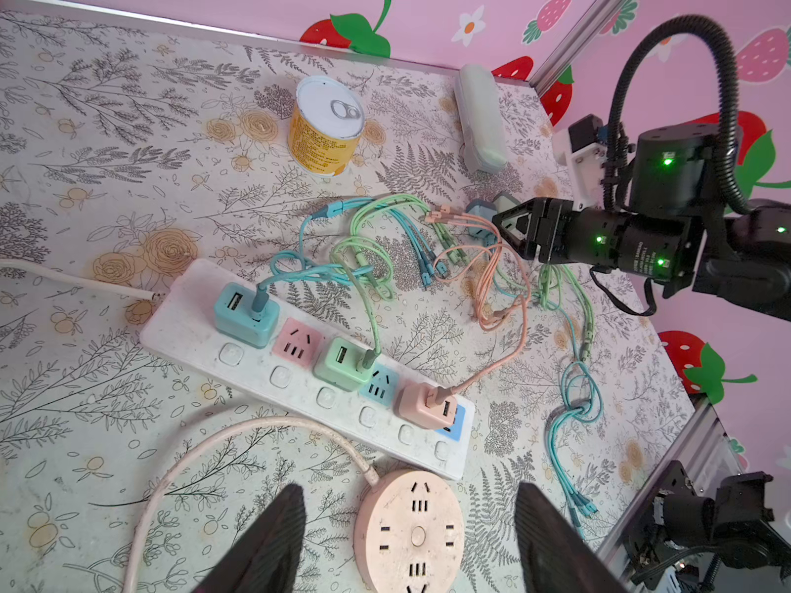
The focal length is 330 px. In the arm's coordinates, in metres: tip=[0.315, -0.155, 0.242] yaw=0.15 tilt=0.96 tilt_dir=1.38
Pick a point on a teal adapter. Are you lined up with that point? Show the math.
Teal adapter: pixel (237, 322)
Spot straight below the gripper: (289, 479)
Gap right in the image ≈ -0.060 m
Gap up in the image ≈ 0.097 m
Image right, in the arm's axes = (cos(yaw), sin(yaw)) = (cos(0.15), sin(0.15)) = (0.989, 0.149)
Image up, in the arm's axes = (-sin(yaw), cos(yaw)) = (-0.149, 0.989)
Move = gap right × image right + gap up × image up = -0.060 × (0.989, 0.149) + 0.097 × (-0.149, 0.989) = (-0.074, 0.087) m
Goal = tip + move = (0.315, -0.155) + (-0.074, 0.087) = (0.241, -0.068) m
Distance to move = √((-0.074)² + 0.087²) = 0.114 m
Lined up (within 0.02 m)? 0.114 ≥ 0.02, so no
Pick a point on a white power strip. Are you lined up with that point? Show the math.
White power strip: pixel (181, 336)
Spot straight below the gripper: (289, 479)
Gap right in the image ≈ -0.098 m
Gap up in the image ≈ 0.096 m
Image right, in the arm's axes = (cos(yaw), sin(yaw)) = (cos(0.15), sin(0.15)) = (0.989, 0.149)
Image up, in the arm's axes = (-sin(yaw), cos(yaw)) = (-0.149, 0.989)
Move = gap right × image right + gap up × image up = -0.098 × (0.989, 0.149) + 0.096 × (-0.149, 0.989) = (-0.111, 0.080) m
Goal = tip + move = (0.315, -0.155) + (-0.111, 0.080) = (0.204, -0.075) m
Distance to move = √((-0.111)² + 0.080²) = 0.137 m
Lined up (within 0.02 m)? 0.137 ≥ 0.02, so no
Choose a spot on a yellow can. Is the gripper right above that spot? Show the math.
Yellow can: pixel (329, 109)
Spot straight below the gripper: (289, 479)
Gap right in the image ≈ -0.016 m, after correcting for the viewing angle (in raw pixels, the point is right of the landing spot)
Gap up in the image ≈ 0.334 m
Image right, in the arm's axes = (cos(yaw), sin(yaw)) = (cos(0.15), sin(0.15)) = (0.989, 0.149)
Image up, in the arm's axes = (-sin(yaw), cos(yaw)) = (-0.149, 0.989)
Move = gap right × image right + gap up × image up = -0.016 × (0.989, 0.149) + 0.334 × (-0.149, 0.989) = (-0.066, 0.328) m
Goal = tip + move = (0.315, -0.155) + (-0.066, 0.328) = (0.249, 0.173) m
Distance to move = √((-0.066)² + 0.328²) = 0.335 m
Lined up (within 0.02 m)? 0.335 ≥ 0.02, so no
